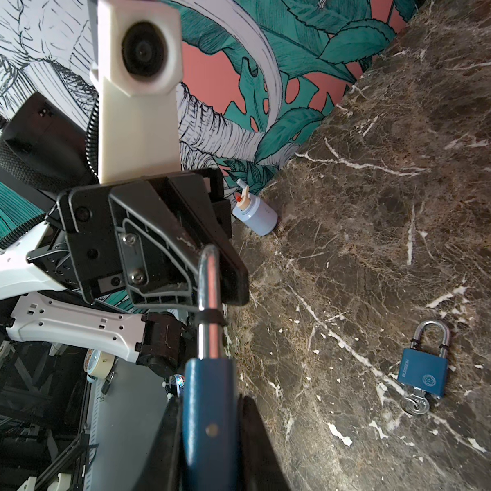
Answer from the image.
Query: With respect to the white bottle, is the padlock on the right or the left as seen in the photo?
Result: right
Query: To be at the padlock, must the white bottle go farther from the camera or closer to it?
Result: closer
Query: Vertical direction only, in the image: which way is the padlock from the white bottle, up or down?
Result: down
